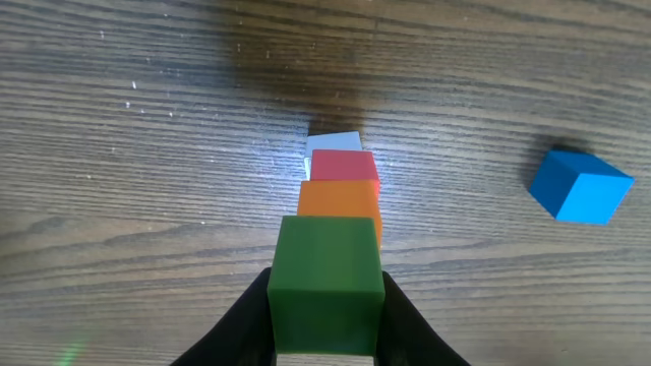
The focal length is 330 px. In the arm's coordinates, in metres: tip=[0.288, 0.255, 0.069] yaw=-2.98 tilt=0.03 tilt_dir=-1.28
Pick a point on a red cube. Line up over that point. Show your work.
Red cube: pixel (343, 164)
Spot straight below the gripper: (325, 288)
Offset right in the image ~ 0.006 m
Offset up in the image ~ 0.021 m
Image right, in the arm's axes = (cos(yaw), sin(yaw)) = (cos(-2.98), sin(-2.98)) = (-0.987, -0.161)
Image up, in the arm's axes = (-sin(yaw), cos(yaw)) = (0.161, -0.987)
Move = offset right * image right + offset up * image up = 0.006 * (-0.987, -0.161) + 0.021 * (0.161, -0.987) = (-0.003, -0.022) m
Target = tip + move = (0.288, 0.255) + (-0.003, -0.022) = (0.285, 0.233) m
Length of the move = sqrt((-0.003)**2 + (-0.022)**2) = 0.022 m
Lined up before moving (within 0.02 m)? 0.022 >= 0.02, so no
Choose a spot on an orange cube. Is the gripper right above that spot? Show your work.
Orange cube: pixel (341, 198)
Spot straight below the gripper: (325, 288)
Offset right in the image ~ 0.005 m
Offset up in the image ~ 0.017 m
Image right, in the arm's axes = (cos(yaw), sin(yaw)) = (cos(-2.98), sin(-2.98)) = (-0.987, -0.161)
Image up, in the arm's axes = (-sin(yaw), cos(yaw)) = (0.161, -0.987)
Move = offset right * image right + offset up * image up = 0.005 * (-0.987, -0.161) + 0.017 * (0.161, -0.987) = (-0.002, -0.018) m
Target = tip + move = (0.288, 0.255) + (-0.002, -0.018) = (0.286, 0.237) m
Length of the move = sqrt((-0.002)**2 + (-0.018)**2) = 0.018 m
Lined up (within 0.02 m)? 0.018 < 0.02, so yes
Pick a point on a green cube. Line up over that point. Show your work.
Green cube: pixel (326, 275)
Spot straight below the gripper: (325, 288)
Offset right in the image ~ 0.001 m
Offset up in the image ~ 0.017 m
Image right, in the arm's axes = (cos(yaw), sin(yaw)) = (cos(-2.98), sin(-2.98)) = (-0.987, -0.161)
Image up, in the arm's axes = (-sin(yaw), cos(yaw)) = (0.161, -0.987)
Move = offset right * image right + offset up * image up = 0.001 * (-0.987, -0.161) + 0.017 * (0.161, -0.987) = (0.002, -0.017) m
Target = tip + move = (0.288, 0.255) + (0.002, -0.017) = (0.290, 0.238) m
Length of the move = sqrt(0.002**2 + (-0.017)**2) = 0.017 m
Lined up before moving (within 0.02 m)? 0.017 < 0.02, so yes
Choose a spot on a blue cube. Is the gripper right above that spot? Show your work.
Blue cube: pixel (580, 185)
Spot straight below the gripper: (325, 288)
Offset right in the image ~ 0.116 m
Offset up in the image ~ 0.007 m
Image right, in the arm's axes = (cos(yaw), sin(yaw)) = (cos(-2.98), sin(-2.98)) = (-0.987, -0.161)
Image up, in the arm's axes = (-sin(yaw), cos(yaw)) = (0.161, -0.987)
Move = offset right * image right + offset up * image up = 0.116 * (-0.987, -0.161) + 0.007 * (0.161, -0.987) = (-0.113, -0.026) m
Target = tip + move = (0.288, 0.255) + (-0.113, -0.026) = (0.175, 0.229) m
Length of the move = sqrt((-0.113)**2 + (-0.026)**2) = 0.116 m
Lined up (within 0.02 m)? 0.116 >= 0.02, so no
